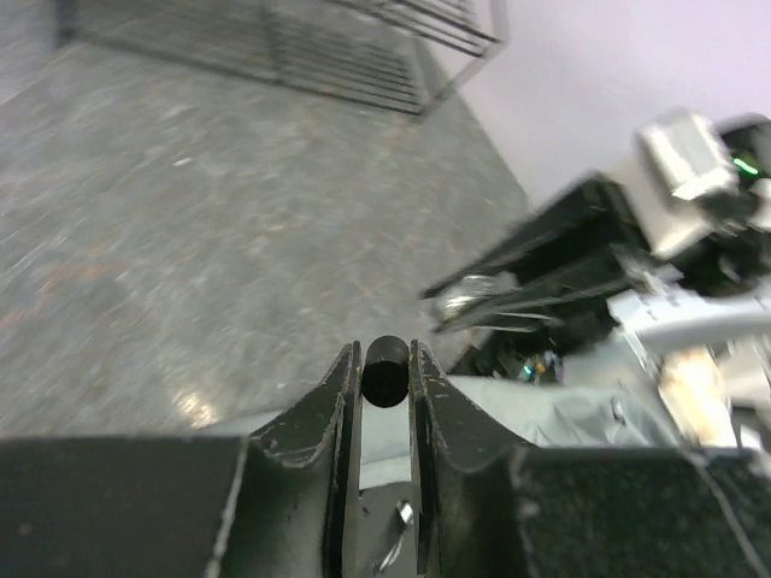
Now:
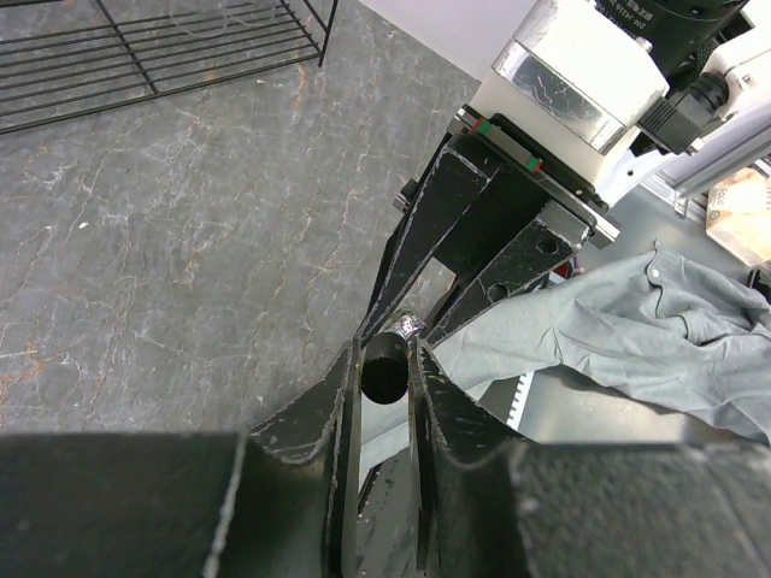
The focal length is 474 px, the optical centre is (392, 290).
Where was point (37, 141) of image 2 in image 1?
[170, 73]
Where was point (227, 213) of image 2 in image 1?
[304, 208]
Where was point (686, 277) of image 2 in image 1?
[641, 420]
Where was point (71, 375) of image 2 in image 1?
[121, 293]
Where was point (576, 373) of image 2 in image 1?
hidden
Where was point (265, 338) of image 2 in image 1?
[302, 333]
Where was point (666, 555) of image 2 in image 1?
on the gripper
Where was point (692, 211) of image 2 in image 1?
[651, 369]
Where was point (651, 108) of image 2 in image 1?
moved
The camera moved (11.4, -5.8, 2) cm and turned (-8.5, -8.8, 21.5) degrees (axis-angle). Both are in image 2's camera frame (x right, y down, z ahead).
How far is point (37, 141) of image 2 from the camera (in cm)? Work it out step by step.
Match in image 1: (170, 73)
Lens distortion: small
Corrected for the turn = (170, 73) rotated by (8.5, 8.8, -21.5) degrees = (166, 89)
Shift in x = 166 − 37 = 129 px
Pixels from centre = 166 − 392 = -226 px
Depth = (focal length × move right − pixels from centre × move ahead) / shift = (474 × 11.4 − (-226) × 2) / 129 = (5403.6 − (-452)) / 129 = 5855.6 / 129 = 45.4 cm
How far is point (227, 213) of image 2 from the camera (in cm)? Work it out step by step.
Match in image 1: (304, 208)
Lens distortion: small
Corrected for the turn = (304, 208) rotated by (8.5, 8.8, -21.5) degrees = (337, 163)
Shift in x = 337 − 227 = 110 px
Pixels from centre = 337 − 392 = -55 px
Depth = (focal length × move right − pixels from centre × move ahead) / shift = (474 × 11.4 − (-55) × 2) / 110 = (5403.6 − (-110)) / 110 = 5513.6 / 110 = 50.1 cm
